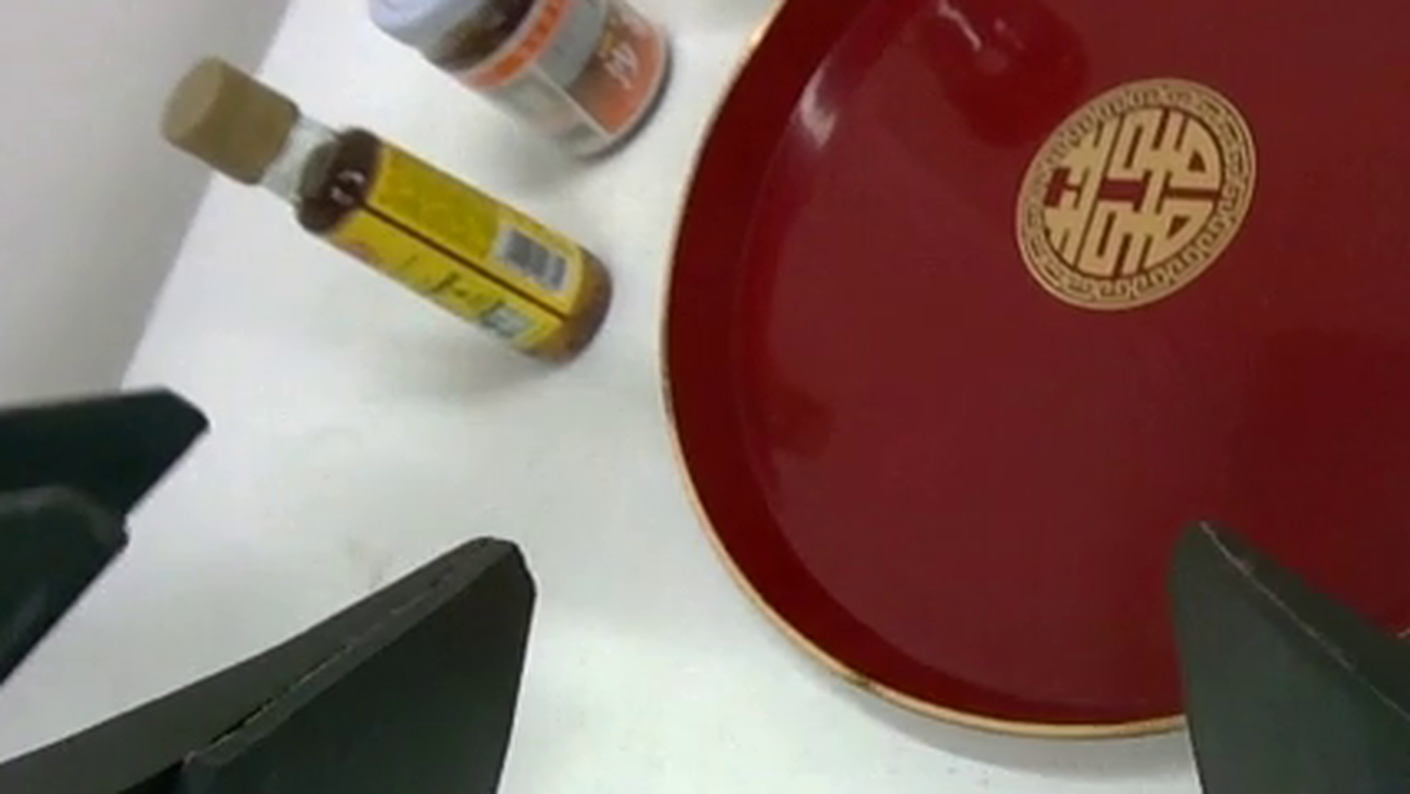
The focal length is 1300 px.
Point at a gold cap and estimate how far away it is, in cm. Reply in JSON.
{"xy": [235, 120], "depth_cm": 36.9}
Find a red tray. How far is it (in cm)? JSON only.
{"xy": [1260, 143], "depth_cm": 34.1}
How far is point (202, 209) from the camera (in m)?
0.70
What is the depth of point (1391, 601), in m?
0.28
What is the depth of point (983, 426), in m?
0.36
